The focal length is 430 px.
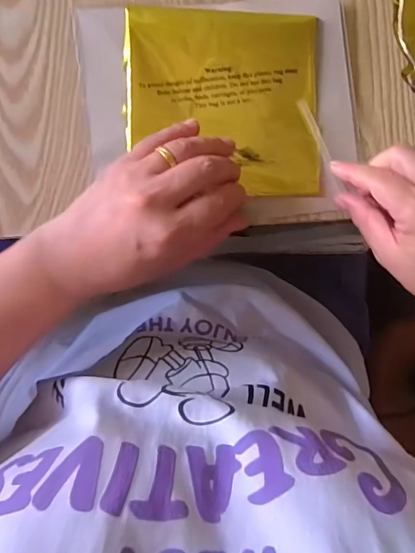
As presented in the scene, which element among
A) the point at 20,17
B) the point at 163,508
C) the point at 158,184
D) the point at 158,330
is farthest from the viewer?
the point at 158,330

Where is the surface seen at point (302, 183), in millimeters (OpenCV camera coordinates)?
(71, -73, 305)

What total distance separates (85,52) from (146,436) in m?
0.249

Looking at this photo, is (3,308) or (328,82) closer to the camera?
(3,308)

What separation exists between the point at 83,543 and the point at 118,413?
2.39 inches

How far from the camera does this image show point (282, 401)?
32.0 cm

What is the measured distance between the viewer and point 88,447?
0.219m

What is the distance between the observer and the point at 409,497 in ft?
0.733

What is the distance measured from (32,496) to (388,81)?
0.333m

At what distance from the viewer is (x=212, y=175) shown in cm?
25.3

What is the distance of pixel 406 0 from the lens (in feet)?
0.929

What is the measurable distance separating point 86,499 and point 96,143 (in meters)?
0.211

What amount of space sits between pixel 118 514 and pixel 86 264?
12.4 centimetres

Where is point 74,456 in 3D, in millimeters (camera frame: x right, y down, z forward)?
(-56, 74, 216)

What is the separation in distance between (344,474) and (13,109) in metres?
0.300

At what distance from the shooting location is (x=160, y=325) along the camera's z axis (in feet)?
1.210

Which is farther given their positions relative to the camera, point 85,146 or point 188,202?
point 85,146

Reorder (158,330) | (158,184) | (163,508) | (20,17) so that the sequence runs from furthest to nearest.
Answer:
(158,330) > (20,17) > (158,184) > (163,508)

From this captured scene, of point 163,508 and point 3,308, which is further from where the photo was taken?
point 3,308

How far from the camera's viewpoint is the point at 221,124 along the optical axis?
29.4cm

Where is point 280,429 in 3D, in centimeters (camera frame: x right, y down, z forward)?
(4.0, 7.4, 23.7)

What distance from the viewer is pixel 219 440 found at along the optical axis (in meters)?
0.234

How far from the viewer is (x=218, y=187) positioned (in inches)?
10.09
